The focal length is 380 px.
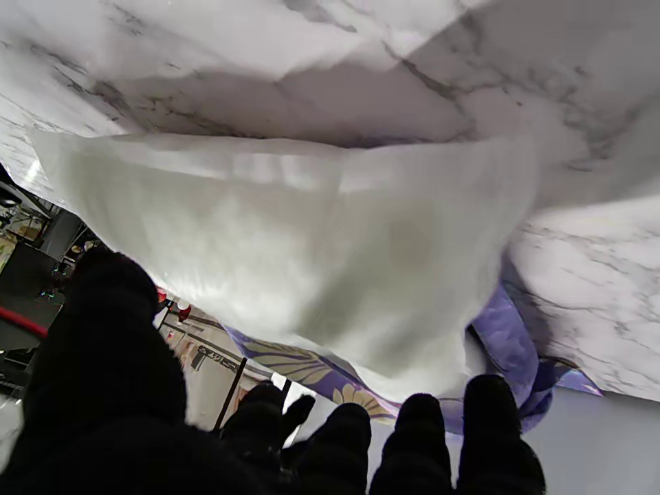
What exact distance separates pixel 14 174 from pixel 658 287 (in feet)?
2.709

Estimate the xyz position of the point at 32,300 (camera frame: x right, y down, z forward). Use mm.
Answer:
(-841, 148, 1016)

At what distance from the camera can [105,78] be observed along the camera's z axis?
0.222m

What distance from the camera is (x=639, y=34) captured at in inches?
4.06

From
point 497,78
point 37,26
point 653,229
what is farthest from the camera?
point 37,26

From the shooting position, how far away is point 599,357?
0.348 m

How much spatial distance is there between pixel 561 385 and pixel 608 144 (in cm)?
45.7

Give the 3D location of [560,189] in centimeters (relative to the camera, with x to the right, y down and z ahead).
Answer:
(9.9, -2.5, 16.7)

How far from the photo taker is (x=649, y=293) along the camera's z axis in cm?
21.8

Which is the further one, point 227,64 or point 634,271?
point 634,271

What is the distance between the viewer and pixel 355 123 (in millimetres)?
178

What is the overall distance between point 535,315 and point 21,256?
1.212 metres

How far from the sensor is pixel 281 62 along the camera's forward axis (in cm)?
16.0

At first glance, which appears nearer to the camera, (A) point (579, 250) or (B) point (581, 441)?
(A) point (579, 250)

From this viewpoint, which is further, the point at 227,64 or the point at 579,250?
the point at 579,250

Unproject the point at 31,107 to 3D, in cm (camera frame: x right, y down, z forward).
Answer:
(-24.8, -11.6, 30.4)

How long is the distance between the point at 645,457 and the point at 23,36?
2.142 feet

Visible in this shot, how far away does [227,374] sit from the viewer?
156.7cm

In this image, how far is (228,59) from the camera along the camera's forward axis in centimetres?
17.0

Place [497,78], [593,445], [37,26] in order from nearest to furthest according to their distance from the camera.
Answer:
[497,78] → [37,26] → [593,445]

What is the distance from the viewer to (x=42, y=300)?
1.044 metres

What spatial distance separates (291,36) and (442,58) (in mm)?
57

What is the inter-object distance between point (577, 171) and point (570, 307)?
0.160 m
